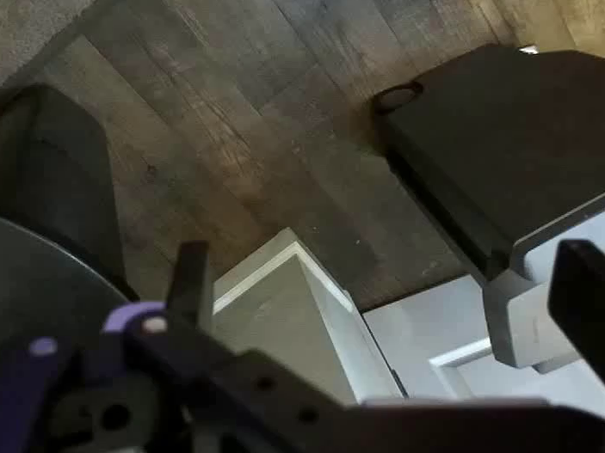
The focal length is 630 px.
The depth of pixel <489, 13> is 124.6cm.
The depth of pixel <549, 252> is 80.3cm.
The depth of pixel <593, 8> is 129.4cm.
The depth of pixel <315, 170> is 132.2cm.
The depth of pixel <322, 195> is 135.7cm.
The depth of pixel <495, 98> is 110.1cm.
